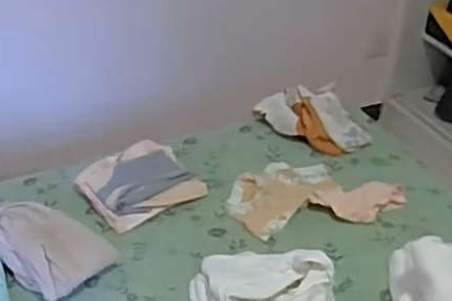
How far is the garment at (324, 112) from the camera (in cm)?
173.3
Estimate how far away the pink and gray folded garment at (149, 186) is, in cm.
159.6
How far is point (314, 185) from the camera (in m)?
1.513
